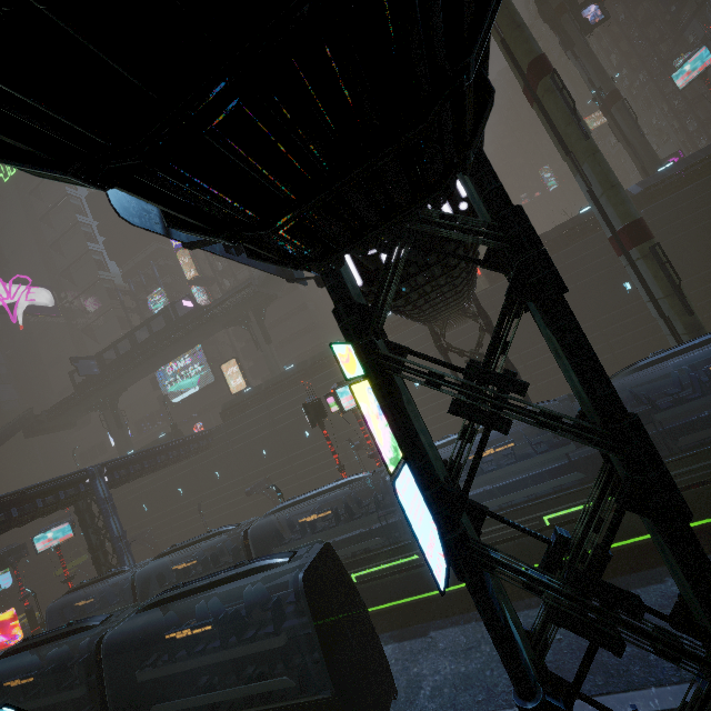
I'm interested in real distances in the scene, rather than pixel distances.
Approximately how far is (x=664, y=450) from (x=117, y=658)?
2093 centimetres

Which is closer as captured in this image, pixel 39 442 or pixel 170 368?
pixel 170 368

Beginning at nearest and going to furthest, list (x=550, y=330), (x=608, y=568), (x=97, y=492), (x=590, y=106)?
(x=550, y=330) < (x=608, y=568) < (x=97, y=492) < (x=590, y=106)

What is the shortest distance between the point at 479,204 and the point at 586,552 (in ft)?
18.4

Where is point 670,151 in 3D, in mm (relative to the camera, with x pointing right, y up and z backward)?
(47398, 30679, -53500)

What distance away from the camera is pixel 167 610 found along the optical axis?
1902 cm

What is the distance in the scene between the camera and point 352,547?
1563 cm

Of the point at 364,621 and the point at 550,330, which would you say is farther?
the point at 364,621

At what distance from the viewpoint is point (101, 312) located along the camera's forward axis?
64.4 meters

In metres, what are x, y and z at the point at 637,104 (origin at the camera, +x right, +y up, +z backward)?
(43.79, 38.96, -55.28)

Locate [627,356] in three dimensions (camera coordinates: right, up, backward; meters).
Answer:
(20.65, -0.04, -27.03)

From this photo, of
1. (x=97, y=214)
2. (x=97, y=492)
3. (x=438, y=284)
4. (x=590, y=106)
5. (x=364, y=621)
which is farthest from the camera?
(x=590, y=106)

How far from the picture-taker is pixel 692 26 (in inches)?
1633

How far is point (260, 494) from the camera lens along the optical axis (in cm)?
3744

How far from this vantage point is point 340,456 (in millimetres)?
34500

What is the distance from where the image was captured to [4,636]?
40219mm

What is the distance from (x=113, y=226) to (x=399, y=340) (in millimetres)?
53213

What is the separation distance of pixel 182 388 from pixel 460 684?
51535 mm

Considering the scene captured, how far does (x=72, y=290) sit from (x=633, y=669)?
85.5 meters

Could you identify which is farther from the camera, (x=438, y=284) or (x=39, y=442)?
(x=39, y=442)

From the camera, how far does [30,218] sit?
69.4 meters

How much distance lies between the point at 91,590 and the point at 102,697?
45971 mm

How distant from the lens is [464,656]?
12062 millimetres
